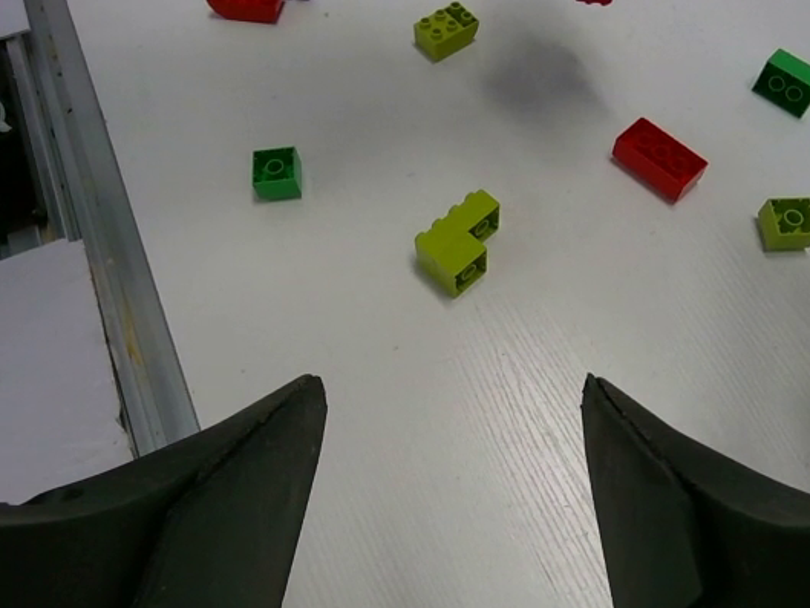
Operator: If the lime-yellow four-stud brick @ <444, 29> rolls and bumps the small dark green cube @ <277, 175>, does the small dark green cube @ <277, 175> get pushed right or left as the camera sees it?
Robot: Left.
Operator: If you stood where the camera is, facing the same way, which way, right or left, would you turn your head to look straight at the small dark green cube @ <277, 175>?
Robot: Left.
